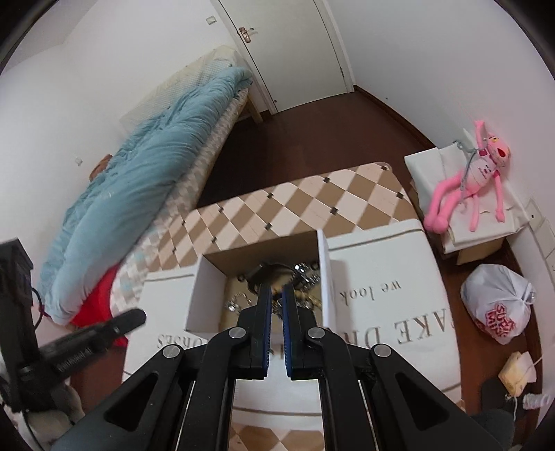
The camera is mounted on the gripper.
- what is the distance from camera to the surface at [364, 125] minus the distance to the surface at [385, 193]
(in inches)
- Around 38.2 inches
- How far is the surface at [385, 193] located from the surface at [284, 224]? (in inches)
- Around 7.4 inches
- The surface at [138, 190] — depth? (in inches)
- Around 19.5 inches
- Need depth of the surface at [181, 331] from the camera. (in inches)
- Around 12.6 inches
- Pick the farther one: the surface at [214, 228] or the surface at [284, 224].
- The surface at [214, 228]
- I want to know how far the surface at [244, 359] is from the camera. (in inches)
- Around 2.7 inches
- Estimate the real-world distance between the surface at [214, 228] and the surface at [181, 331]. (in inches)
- Around 8.8 inches
